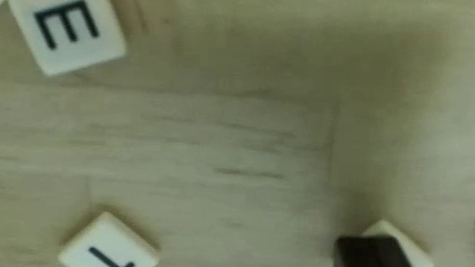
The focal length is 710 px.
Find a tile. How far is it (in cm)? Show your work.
Position in the image: (62, 9)
Edges: (25, 36), (111, 7)
Size in the image = sqrt((111 - 25)**2 + (36 - 7)**2) = 91 px
Physical size ~ 1.9 cm
Depth = focal length * physical size / size in the image = 710 * 1.9 / 91 = 14.8 cm
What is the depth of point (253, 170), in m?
0.164
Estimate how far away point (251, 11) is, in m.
0.142
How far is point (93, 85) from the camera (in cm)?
15.3
